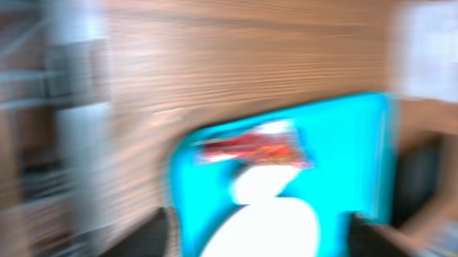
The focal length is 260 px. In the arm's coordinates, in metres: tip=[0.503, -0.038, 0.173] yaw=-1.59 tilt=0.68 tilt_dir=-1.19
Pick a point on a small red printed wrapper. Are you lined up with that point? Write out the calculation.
Small red printed wrapper: at (266, 146)
Going straight down, the gripper lands at: (139, 131)
Gap right in the image: about 0.129 m
Gap up in the image: about -0.030 m
Image right, in the arm's axes = (cos(yaw), sin(yaw)) = (cos(-1.59), sin(-1.59)) = (-0.019, -1.000)
Image up, in the arm's axes = (-sin(yaw), cos(yaw)) = (1.000, -0.019)
Move = gap right * image right + gap up * image up = 0.129 * (-0.019, -1.000) + (-0.030) * (1.000, -0.019) = (-0.032, -0.128) m
Target = tip + move = (0.503, -0.038) + (-0.032, -0.128) = (0.471, -0.166) m
Length of the move = sqrt((-0.032)^2 + (-0.128)^2) = 0.132 m
Lined up (within 0.02 m)? 0.132 >= 0.02, so no
